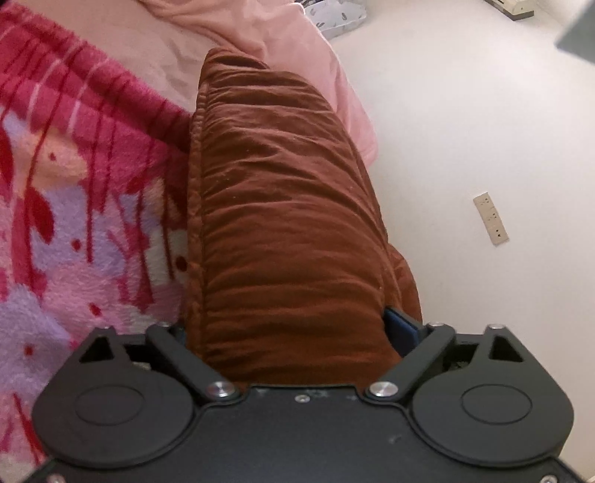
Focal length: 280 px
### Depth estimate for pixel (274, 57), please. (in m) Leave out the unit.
0.449

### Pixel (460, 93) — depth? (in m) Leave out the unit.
1.231

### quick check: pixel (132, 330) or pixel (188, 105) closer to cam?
pixel (132, 330)

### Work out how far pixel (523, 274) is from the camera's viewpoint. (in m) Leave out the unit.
0.984

